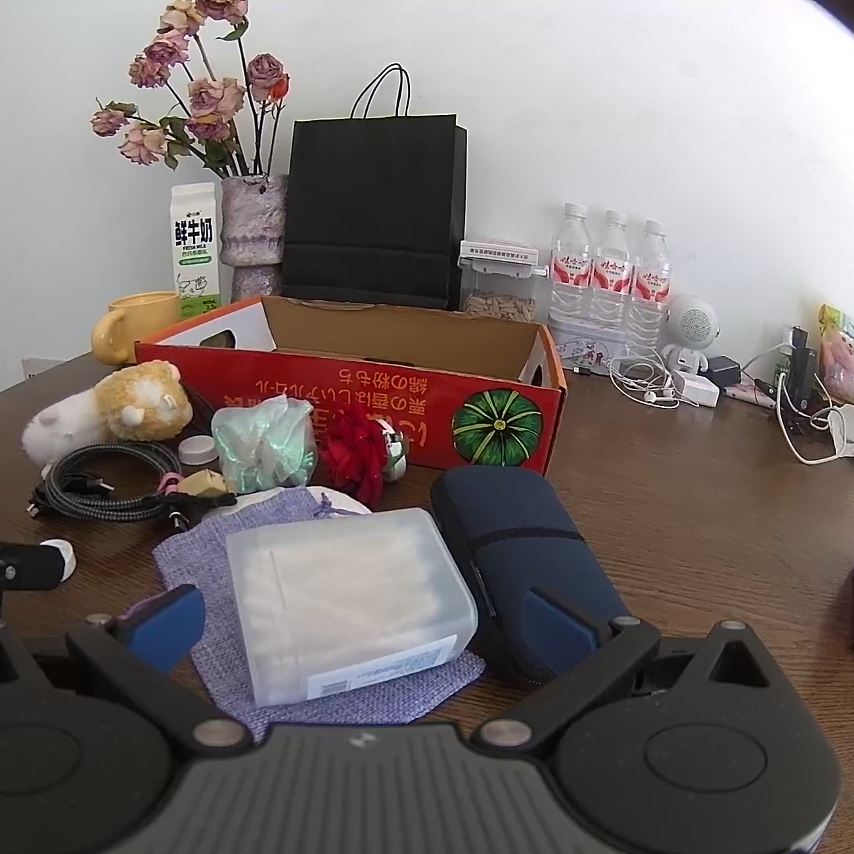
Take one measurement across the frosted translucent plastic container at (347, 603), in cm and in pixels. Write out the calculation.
True size ~ 6.4 cm
Edges: (339, 517), (370, 684)
Apparent size = sqrt((370 - 339)**2 + (684 - 517)**2) = 170 px
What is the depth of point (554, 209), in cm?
60.7
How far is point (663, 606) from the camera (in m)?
0.217
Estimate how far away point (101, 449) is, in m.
0.285
